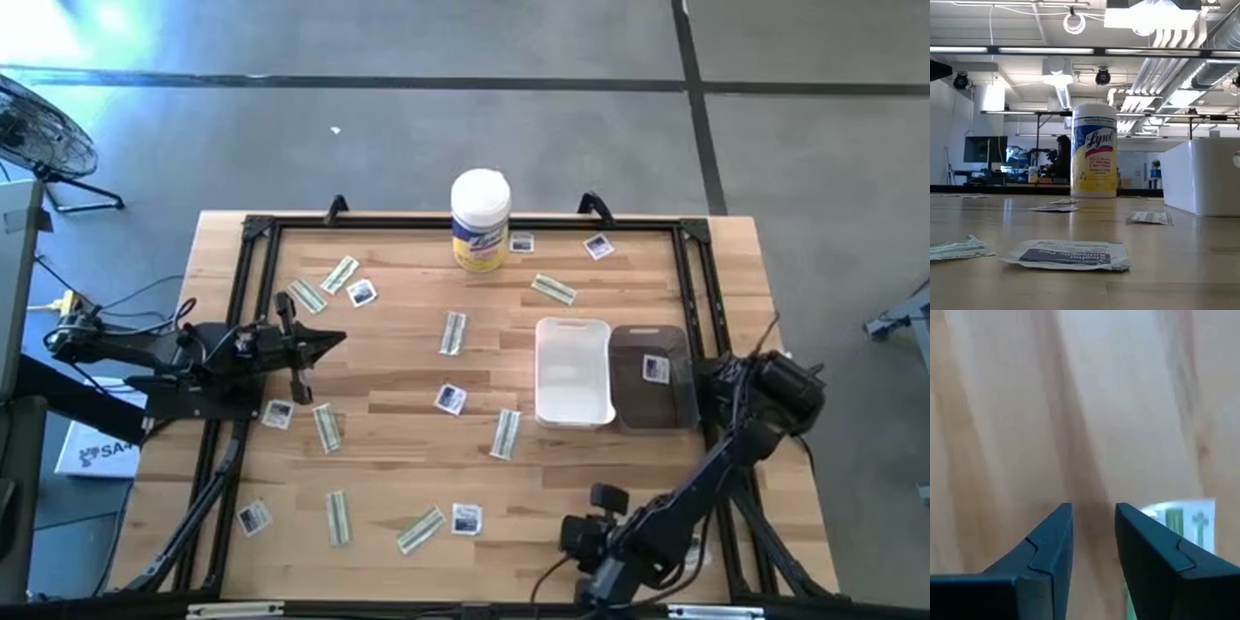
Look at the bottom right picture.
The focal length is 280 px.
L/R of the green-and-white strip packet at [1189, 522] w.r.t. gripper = right
